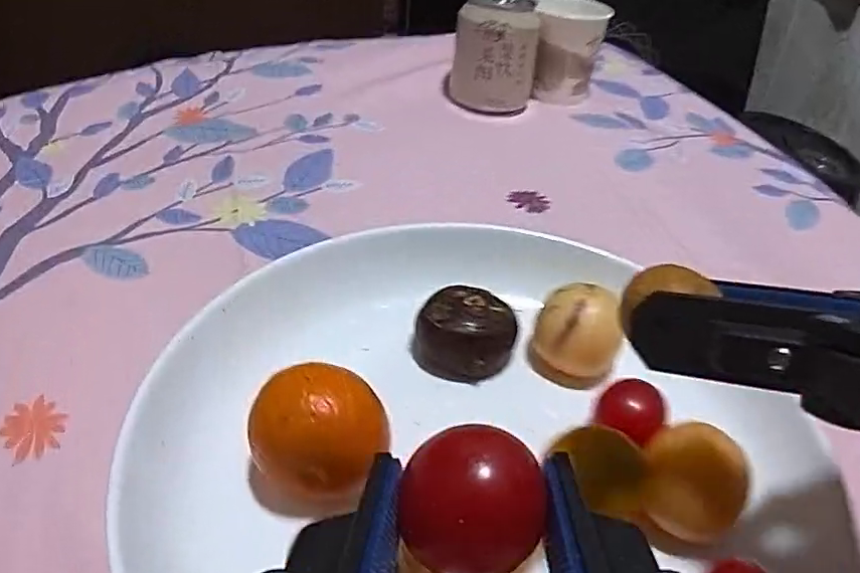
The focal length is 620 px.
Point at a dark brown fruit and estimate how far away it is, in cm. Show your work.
Location: (464, 332)
Edge pixels: (414, 325), (515, 344)
Size in pixels = √((515 - 414)² + (344 - 325)²) = 103 px
Physical size ≈ 4.2 cm
Distance = focal length × physical size / size in pixels = 620 × 4.2 / 103 = 25.3 cm
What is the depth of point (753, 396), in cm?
24.2
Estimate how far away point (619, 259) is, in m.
0.282
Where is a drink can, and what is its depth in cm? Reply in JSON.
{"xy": [494, 51], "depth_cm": 43.3}
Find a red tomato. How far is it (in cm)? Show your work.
Location: (472, 503)
Edge pixels: (399, 505), (545, 505)
Size in pixels = 545 - 399 = 146 px
Physical size ≈ 2.6 cm
Distance = focal length × physical size / size in pixels = 620 × 2.6 / 146 = 11.0 cm
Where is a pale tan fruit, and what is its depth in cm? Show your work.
Location: (575, 335)
Edge pixels: (562, 383), (594, 284)
Size in pixels = √((594 - 562)² + (383 - 284)²) = 104 px
Physical size ≈ 4.3 cm
Distance = focal length × physical size / size in pixels = 620 × 4.3 / 104 = 25.6 cm
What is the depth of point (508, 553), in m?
0.106
